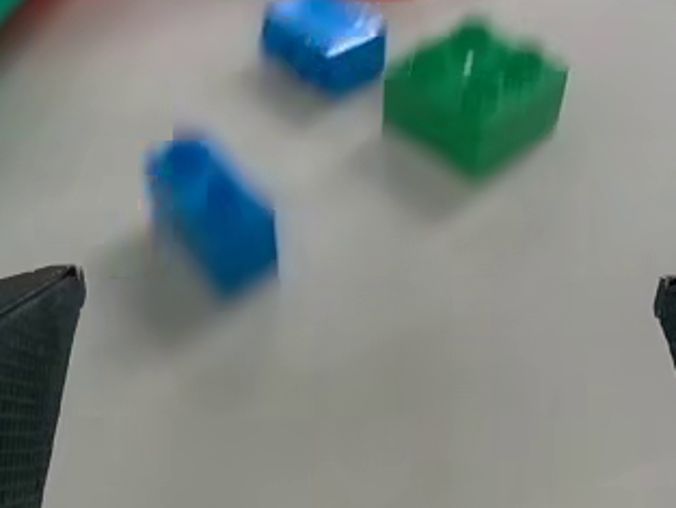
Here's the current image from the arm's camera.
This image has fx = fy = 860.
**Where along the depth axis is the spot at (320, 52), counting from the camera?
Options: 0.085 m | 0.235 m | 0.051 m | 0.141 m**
0.235 m

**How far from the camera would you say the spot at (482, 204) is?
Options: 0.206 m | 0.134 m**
0.206 m

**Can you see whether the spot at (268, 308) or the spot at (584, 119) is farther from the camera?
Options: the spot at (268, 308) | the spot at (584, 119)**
the spot at (584, 119)

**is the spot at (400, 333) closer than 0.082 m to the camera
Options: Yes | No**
No

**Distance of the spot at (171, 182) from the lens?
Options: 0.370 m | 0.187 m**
0.187 m

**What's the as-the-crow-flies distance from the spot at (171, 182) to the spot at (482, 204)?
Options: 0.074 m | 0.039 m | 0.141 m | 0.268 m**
0.074 m

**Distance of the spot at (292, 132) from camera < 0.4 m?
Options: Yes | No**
Yes

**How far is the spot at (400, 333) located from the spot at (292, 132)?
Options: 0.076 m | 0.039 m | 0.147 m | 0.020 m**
0.076 m

